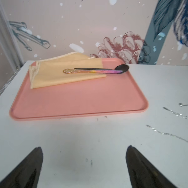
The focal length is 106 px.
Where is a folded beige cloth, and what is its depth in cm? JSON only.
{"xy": [64, 77], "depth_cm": 37.0}
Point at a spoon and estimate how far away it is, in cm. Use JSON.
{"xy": [97, 70], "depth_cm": 40.1}
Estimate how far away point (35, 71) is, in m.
0.39
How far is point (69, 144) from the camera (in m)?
0.23
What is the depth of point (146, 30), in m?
0.41
